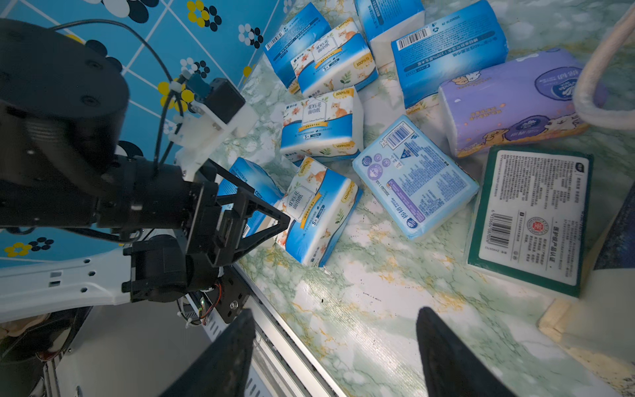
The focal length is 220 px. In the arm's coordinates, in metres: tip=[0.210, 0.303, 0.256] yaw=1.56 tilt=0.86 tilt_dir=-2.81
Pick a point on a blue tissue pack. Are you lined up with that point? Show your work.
Blue tissue pack: at (420, 185)
Where the gripper would land, going straight down: (394, 291)
Offset right in the image ~ 0.046 m
Offset up in the image ~ 0.119 m
Image right, in the arm's axes = (cos(yaw), sin(yaw)) = (cos(1.56), sin(1.56)) = (0.011, 1.000)
Image up, in the arm's axes = (-sin(yaw), cos(yaw)) = (-1.000, 0.011)
Move = offset right * image right + offset up * image up = 0.046 * (0.011, 1.000) + 0.119 * (-1.000, 0.011) = (-0.118, 0.047) m
Target = tip + move = (0.210, 0.303) + (-0.118, 0.047) = (0.092, 0.350) m
Length of the move = sqrt((-0.118)**2 + 0.047**2) = 0.127 m
Lined up (within 0.02 m)? 0.127 >= 0.02, so no
